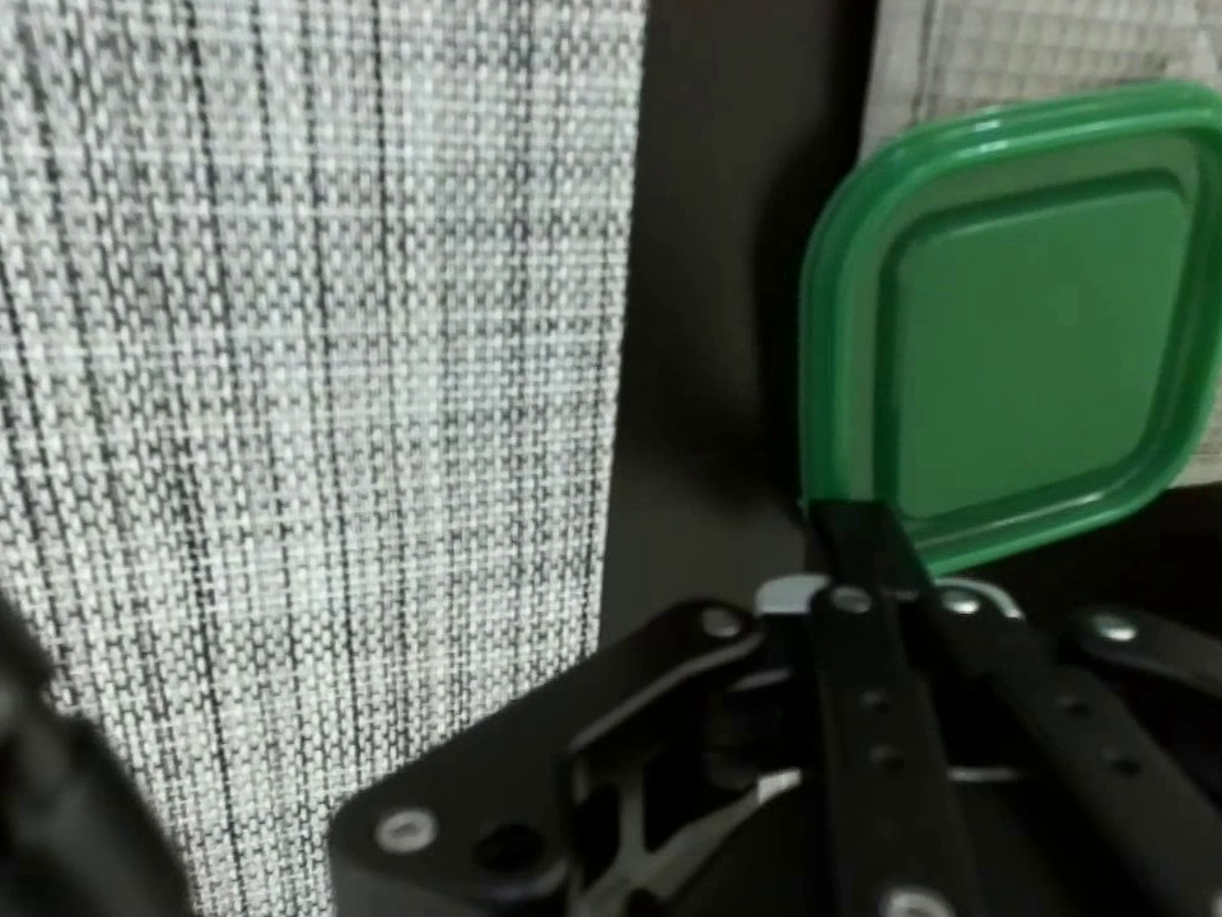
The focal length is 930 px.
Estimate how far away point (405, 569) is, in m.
0.15
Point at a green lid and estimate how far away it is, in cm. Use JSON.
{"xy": [1030, 250], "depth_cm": 15.6}
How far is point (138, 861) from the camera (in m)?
0.16
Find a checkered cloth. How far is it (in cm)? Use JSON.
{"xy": [243, 218], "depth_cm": 12.3}
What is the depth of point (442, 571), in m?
0.16
